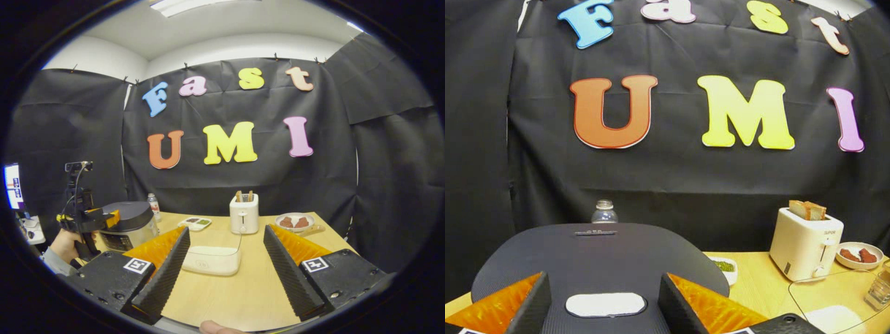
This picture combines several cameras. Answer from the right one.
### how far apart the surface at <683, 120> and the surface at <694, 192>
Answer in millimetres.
262 millimeters.

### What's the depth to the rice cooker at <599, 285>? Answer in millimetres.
150 millimeters.

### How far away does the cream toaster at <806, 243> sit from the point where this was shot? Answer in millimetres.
412 millimeters.

